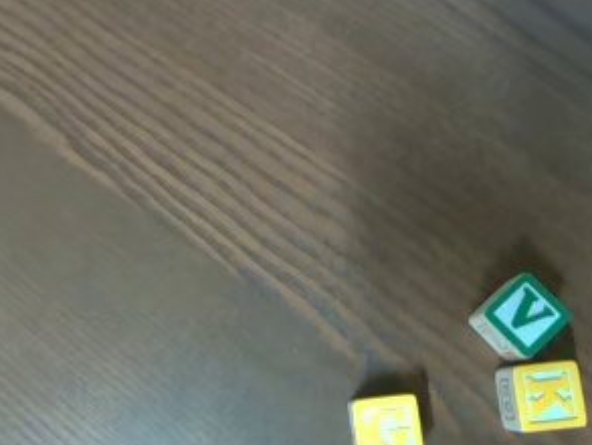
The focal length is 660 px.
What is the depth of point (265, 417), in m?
0.34
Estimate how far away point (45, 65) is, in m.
0.38
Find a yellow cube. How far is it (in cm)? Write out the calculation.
Position in the image: (382, 417)
Endpoints: (352, 434), (418, 426)
Span in the image = √((418 − 352)² + (434 − 426)²) = 66 px
Physical span ≈ 3.1 cm
Distance from the camera = focal length × physical span / span in the image = 660 × 3.1 / 66 = 31.0 cm
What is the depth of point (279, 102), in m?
0.37
